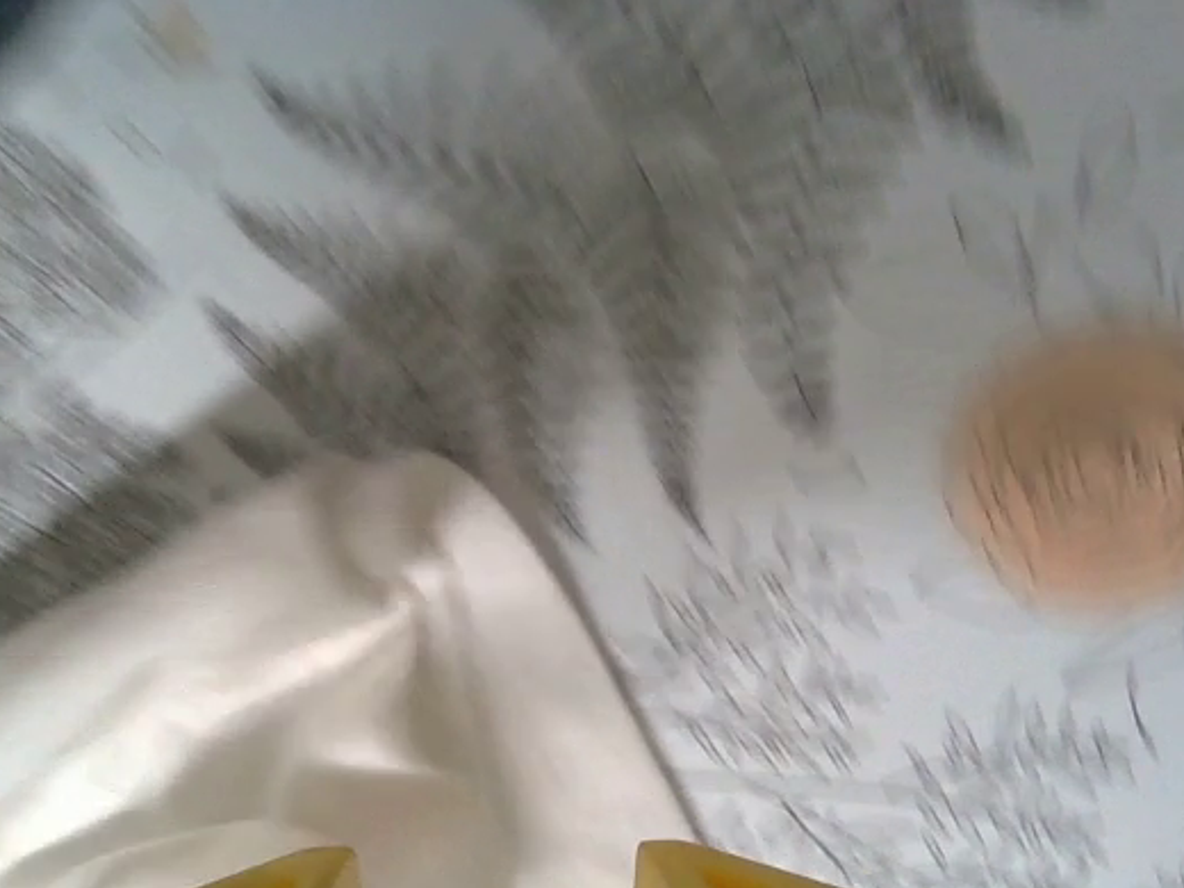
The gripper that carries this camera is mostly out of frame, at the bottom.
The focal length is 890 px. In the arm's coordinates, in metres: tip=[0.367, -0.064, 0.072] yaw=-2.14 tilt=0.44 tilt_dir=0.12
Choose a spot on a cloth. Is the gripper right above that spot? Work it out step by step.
Cloth: pixel (347, 666)
Spot straight below the gripper: (589, 728)
Offset right in the picture ≈ -0.043 m
Offset up in the picture ≈ 0.008 m
Picture right, in the arm's axes = (cos(yaw), sin(yaw)) = (cos(-2.14), sin(-2.14)) = (-0.539, -0.842)
Picture up, in the arm's axes = (-sin(yaw), cos(yaw)) = (0.842, -0.539)
Move = offset right × picture right + offset up × picture up = -0.043 × (-0.539, -0.842) + 0.008 × (0.842, -0.539) = (0.030, 0.032) m
Target = tip + move = (0.367, -0.064) + (0.030, 0.032) = (0.397, -0.032) m
Distance to move = √(0.030² + 0.032²) = 0.044 m
Lined up (within 0.02 m)? 0.044 ≥ 0.02, so no
